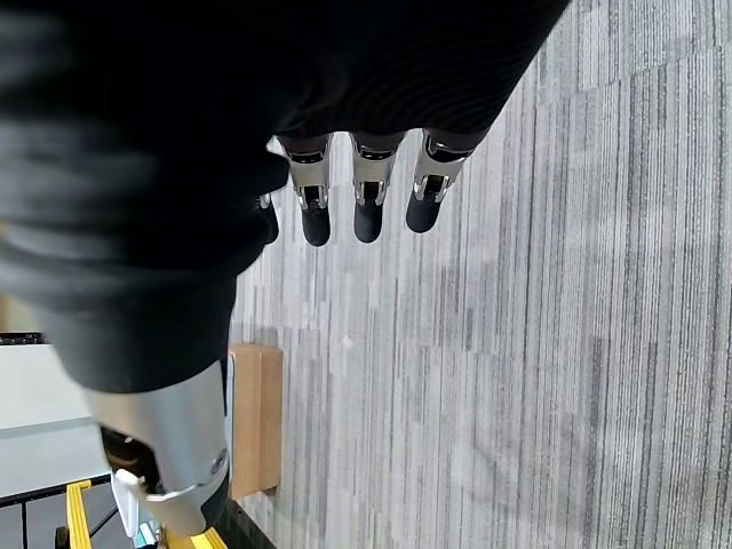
Out of the surface at <268, 467> and the surface at <367, 490>, the one further from the camera is the surface at <268, 467>.
As the crow flies, the surface at <268, 467> to the surface at <620, 138> is 107 centimeters.
The z-distance from the camera to the surface at <544, 25> is 6 centimeters.
